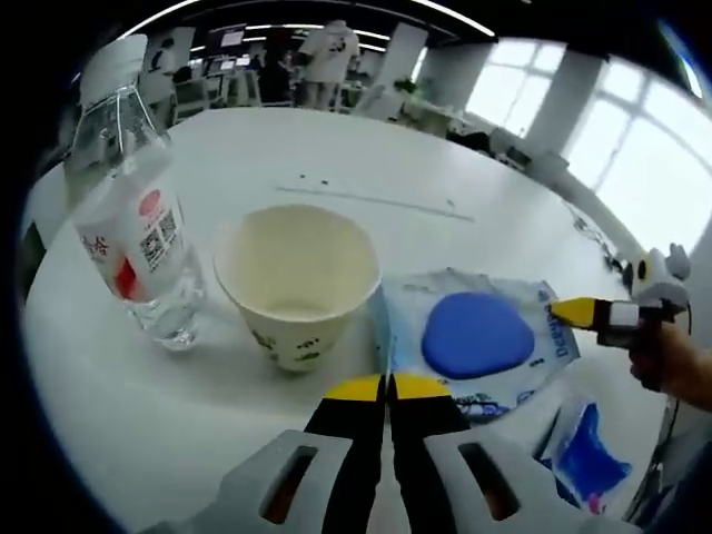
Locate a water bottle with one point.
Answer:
(134,239)

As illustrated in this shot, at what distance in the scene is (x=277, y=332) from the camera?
8.1 cm

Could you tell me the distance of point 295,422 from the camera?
113mm

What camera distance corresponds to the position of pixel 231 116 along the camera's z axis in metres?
0.480

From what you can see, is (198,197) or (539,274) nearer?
(198,197)

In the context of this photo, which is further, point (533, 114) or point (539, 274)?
point (533, 114)

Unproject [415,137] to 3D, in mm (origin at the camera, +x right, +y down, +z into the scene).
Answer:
(116, -437, 655)

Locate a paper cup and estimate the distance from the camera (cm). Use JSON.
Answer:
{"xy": [298, 285], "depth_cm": 13.7}

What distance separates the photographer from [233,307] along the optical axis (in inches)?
5.85

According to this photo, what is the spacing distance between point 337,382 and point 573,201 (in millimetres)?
2632

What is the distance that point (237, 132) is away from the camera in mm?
380

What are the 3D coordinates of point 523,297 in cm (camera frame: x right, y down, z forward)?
(14.8, 2.3, 20.9)

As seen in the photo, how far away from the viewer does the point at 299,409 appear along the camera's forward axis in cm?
11.9

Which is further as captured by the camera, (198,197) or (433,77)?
(433,77)

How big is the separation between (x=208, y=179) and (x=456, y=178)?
46.9 cm

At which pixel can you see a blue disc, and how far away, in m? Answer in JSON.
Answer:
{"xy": [478, 334], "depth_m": 0.169}

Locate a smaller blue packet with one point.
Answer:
[584,451]

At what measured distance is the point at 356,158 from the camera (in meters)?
0.387

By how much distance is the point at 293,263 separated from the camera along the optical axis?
0.407 feet

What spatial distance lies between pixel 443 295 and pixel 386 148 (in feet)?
1.372

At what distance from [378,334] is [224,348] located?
109 millimetres
